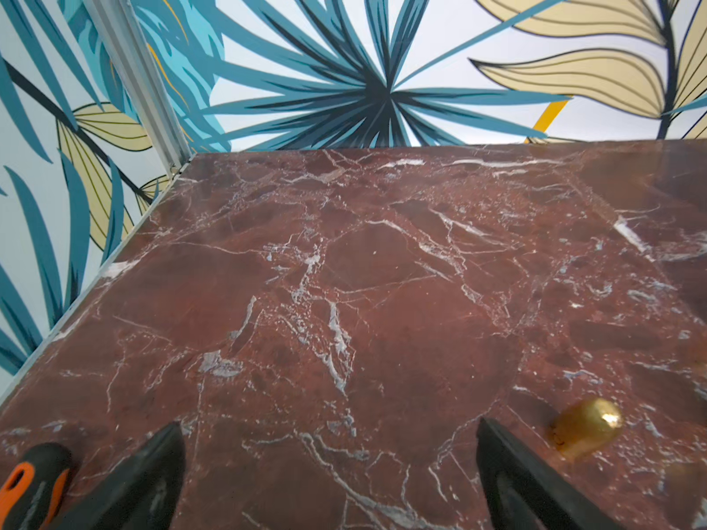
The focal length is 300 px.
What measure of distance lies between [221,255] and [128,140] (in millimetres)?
244

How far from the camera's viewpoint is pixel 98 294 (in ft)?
0.79

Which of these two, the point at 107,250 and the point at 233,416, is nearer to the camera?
the point at 233,416

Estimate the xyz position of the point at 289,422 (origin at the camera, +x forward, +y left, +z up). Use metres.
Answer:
(0.175, 0.039, -0.088)

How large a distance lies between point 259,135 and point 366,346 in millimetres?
348

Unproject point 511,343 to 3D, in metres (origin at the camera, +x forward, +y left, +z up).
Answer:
(0.209, -0.105, -0.049)

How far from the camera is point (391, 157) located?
375mm

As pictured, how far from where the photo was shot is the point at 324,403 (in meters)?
0.18

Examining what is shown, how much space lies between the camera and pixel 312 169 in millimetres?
364

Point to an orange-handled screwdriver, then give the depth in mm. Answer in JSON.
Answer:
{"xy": [24, 486], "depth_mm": 131}

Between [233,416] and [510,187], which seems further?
[510,187]

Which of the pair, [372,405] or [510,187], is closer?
[372,405]

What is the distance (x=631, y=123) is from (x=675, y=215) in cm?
18.4

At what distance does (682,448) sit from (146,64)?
0.57 metres

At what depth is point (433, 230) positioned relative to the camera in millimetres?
285

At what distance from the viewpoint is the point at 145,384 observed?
0.620 feet

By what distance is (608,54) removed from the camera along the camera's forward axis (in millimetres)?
360

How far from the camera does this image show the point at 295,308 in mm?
228
